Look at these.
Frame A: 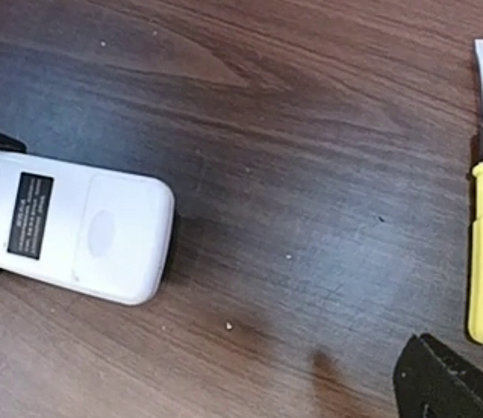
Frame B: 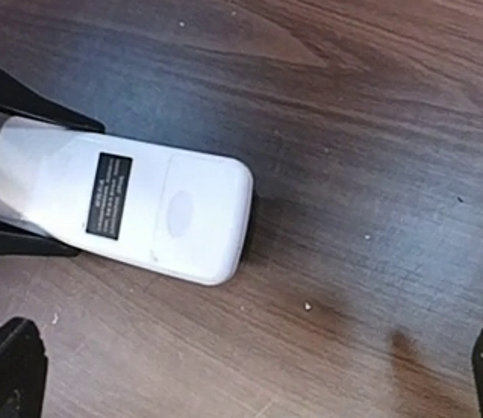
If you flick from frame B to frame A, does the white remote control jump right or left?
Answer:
left
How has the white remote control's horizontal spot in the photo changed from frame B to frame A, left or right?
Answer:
left
